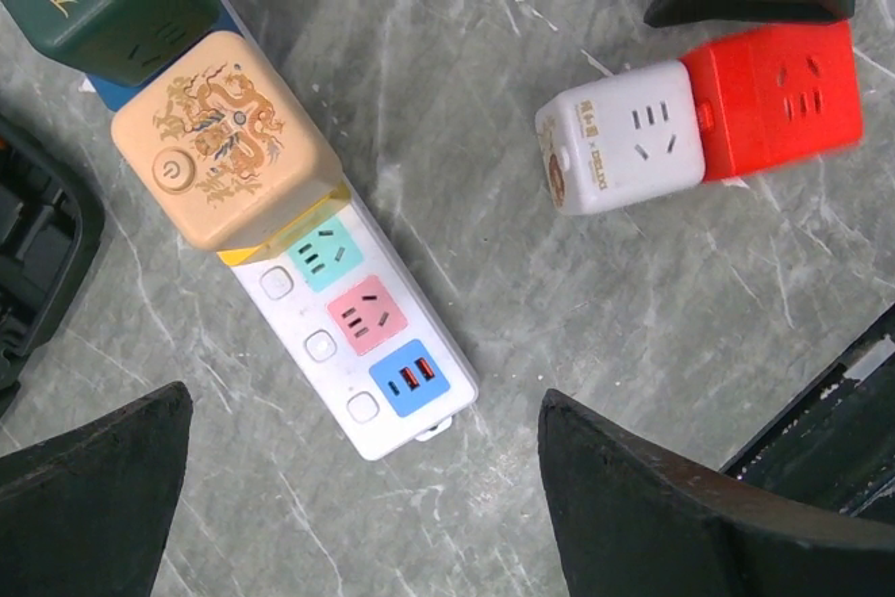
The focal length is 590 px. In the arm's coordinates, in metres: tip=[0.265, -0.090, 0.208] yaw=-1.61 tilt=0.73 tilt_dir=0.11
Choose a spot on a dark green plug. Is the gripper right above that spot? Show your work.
Dark green plug: pixel (116, 39)
Spot straight below the gripper: (418, 310)
Error right in the picture ≈ -0.101 m
Error up in the picture ≈ 0.108 m
Picture right, in the arm's axes = (cos(yaw), sin(yaw)) = (cos(-1.61), sin(-1.61)) = (-0.039, -0.999)
Picture up, in the arm's axes = (-sin(yaw), cos(yaw)) = (0.999, -0.039)
Move = error right · picture right + error up · picture up = -0.101 · (-0.039, -0.999) + 0.108 · (0.999, -0.039) = (0.112, 0.097) m
New position = tip + move = (0.265, -0.090) + (0.112, 0.097) = (0.377, 0.007) m
Length of the move = √(0.112² + 0.097²) = 0.148 m
Lined up (within 0.02 m)? 0.148 ≥ 0.02, so no
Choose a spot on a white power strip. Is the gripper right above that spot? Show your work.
White power strip: pixel (335, 294)
Spot straight below the gripper: (418, 310)
Error right in the picture ≈ -0.045 m
Error up in the picture ≈ 0.007 m
Picture right, in the arm's axes = (cos(yaw), sin(yaw)) = (cos(-1.61), sin(-1.61)) = (-0.039, -0.999)
Picture up, in the arm's axes = (-sin(yaw), cos(yaw)) = (0.999, -0.039)
Move = error right · picture right + error up · picture up = -0.045 · (-0.039, -0.999) + 0.007 · (0.999, -0.039) = (0.009, 0.045) m
New position = tip + move = (0.265, -0.090) + (0.009, 0.045) = (0.274, -0.045) m
Length of the move = √(0.009² + 0.045²) = 0.046 m
Lined up (within 0.02 m)? 0.046 ≥ 0.02, so no
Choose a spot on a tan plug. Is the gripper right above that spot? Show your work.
Tan plug: pixel (219, 141)
Spot straight below the gripper: (418, 310)
Error right in the picture ≈ -0.058 m
Error up in the picture ≈ 0.071 m
Picture right, in the arm's axes = (cos(yaw), sin(yaw)) = (cos(-1.61), sin(-1.61)) = (-0.039, -0.999)
Picture up, in the arm's axes = (-sin(yaw), cos(yaw)) = (0.999, -0.039)
Move = error right · picture right + error up · picture up = -0.058 · (-0.039, -0.999) + 0.071 · (0.999, -0.039) = (0.073, 0.055) m
New position = tip + move = (0.265, -0.090) + (0.073, 0.055) = (0.338, -0.035) m
Length of the move = √(0.073² + 0.055²) = 0.091 m
Lined up (within 0.02 m)? 0.091 ≥ 0.02, so no
